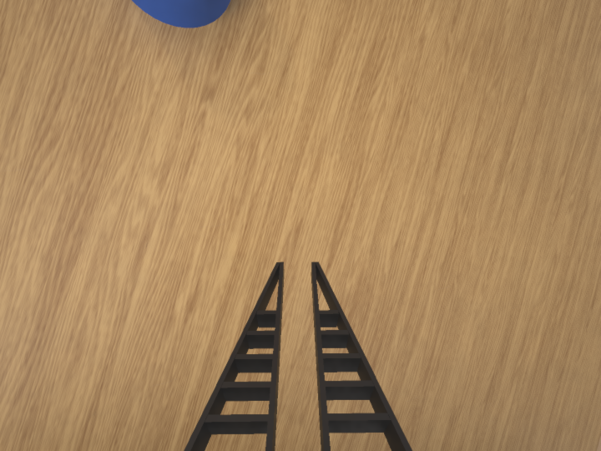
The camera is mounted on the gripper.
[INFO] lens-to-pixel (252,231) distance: 10.4 inches.
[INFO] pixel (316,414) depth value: 12.0 inches.
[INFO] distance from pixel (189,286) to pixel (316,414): 8.4 inches.
